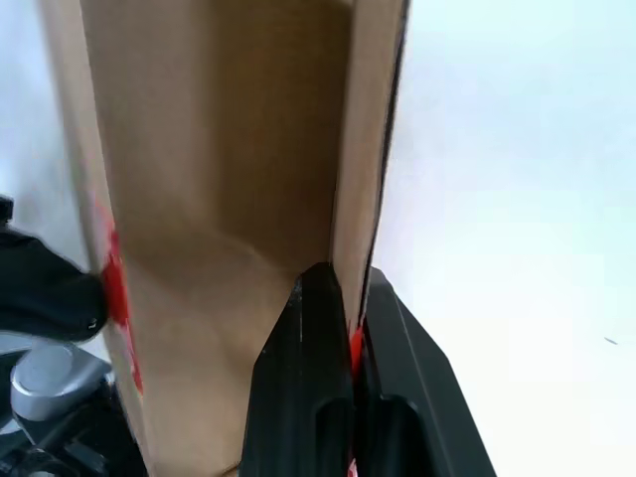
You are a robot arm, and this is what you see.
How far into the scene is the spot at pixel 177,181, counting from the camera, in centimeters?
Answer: About 9.1 centimeters.
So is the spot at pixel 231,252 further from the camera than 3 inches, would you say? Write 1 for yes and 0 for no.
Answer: 1
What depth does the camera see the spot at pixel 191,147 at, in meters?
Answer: Its depth is about 0.090 meters.
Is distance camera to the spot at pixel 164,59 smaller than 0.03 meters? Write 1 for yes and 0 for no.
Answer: 0
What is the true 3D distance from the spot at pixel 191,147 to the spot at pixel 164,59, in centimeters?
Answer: Around 1.9 centimeters, point to point.
